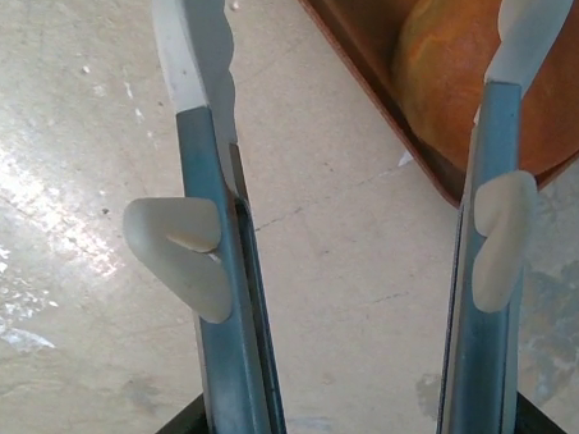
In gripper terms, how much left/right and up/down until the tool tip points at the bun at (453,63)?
right by 3.3 centimeters, then up by 4.6 centimeters
